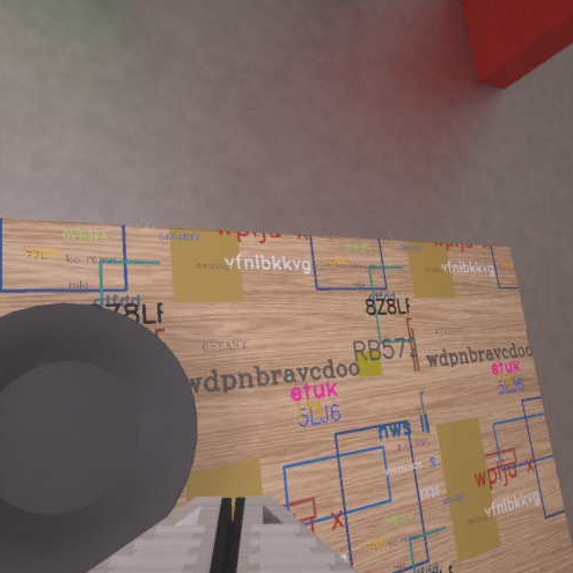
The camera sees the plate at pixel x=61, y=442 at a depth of 30.1 cm.
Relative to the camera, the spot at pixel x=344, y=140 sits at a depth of 154.0 cm.
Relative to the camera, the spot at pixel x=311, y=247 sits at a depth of 43.7 cm.
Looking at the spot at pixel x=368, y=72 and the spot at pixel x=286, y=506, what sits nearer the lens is the spot at pixel x=286, y=506.
